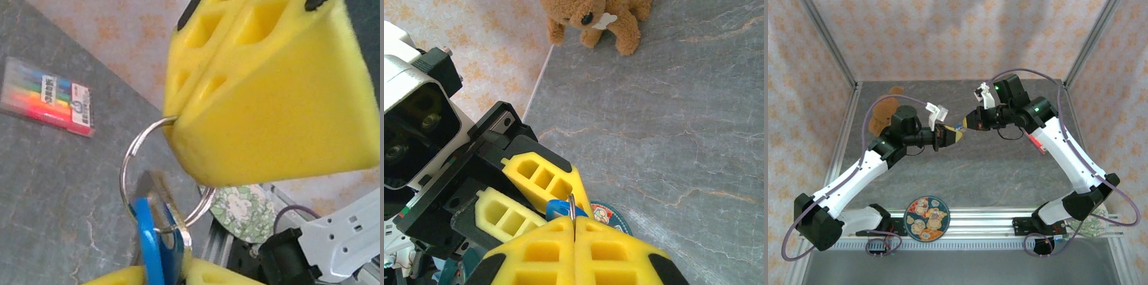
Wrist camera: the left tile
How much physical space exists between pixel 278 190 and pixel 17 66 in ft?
1.798

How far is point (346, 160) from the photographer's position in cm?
7.1

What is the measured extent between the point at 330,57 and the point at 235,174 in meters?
0.028

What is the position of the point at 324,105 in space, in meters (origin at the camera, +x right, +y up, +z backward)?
(0.023, 0.006, -0.066)

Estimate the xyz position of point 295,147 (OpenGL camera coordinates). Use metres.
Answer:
(0.019, -0.001, -0.071)

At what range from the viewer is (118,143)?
0.584m

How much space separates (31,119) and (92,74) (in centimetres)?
18.4

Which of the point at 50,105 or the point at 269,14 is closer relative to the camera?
the point at 269,14

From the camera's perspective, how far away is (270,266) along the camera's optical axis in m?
0.459

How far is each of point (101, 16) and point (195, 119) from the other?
710 millimetres

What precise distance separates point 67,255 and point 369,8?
16.22 inches

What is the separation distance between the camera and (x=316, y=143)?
0.070 metres

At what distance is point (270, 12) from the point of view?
2.94 inches

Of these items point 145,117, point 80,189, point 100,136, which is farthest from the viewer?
point 145,117

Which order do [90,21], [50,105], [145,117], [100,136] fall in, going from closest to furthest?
[50,105] < [100,136] < [145,117] < [90,21]

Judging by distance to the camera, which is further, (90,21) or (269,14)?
(90,21)

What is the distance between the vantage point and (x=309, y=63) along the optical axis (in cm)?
6.3

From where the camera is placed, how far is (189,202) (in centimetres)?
60.2

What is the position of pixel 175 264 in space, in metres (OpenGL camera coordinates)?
(-0.003, -0.026, -0.082)

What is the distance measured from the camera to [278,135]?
70 millimetres

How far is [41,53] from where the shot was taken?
1.983 feet

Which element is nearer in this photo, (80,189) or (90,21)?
(80,189)

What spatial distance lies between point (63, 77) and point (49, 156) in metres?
0.173
